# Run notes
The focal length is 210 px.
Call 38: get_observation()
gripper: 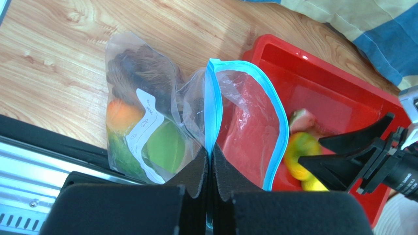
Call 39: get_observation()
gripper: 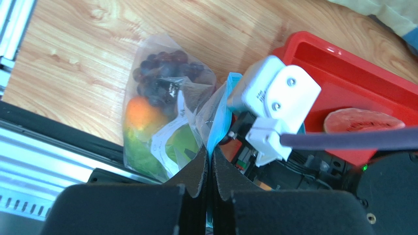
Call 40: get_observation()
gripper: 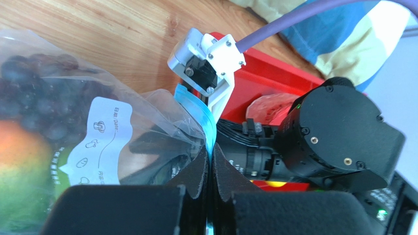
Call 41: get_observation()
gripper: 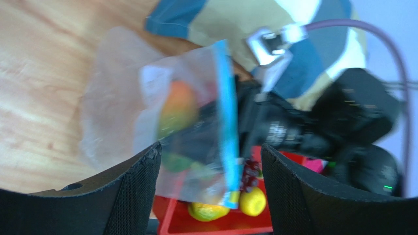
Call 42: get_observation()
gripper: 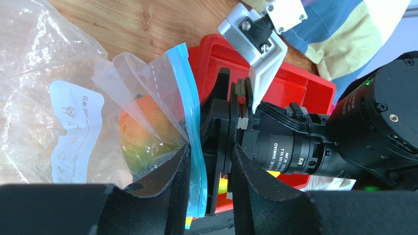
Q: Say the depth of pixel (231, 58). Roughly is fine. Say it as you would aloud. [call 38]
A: Thirty-eight centimetres
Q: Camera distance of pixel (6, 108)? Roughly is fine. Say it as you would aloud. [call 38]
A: Twenty-nine centimetres
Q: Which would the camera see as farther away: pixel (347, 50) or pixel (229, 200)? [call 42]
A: Pixel (347, 50)
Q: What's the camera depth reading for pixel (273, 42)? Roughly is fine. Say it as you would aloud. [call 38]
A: Thirty-two centimetres
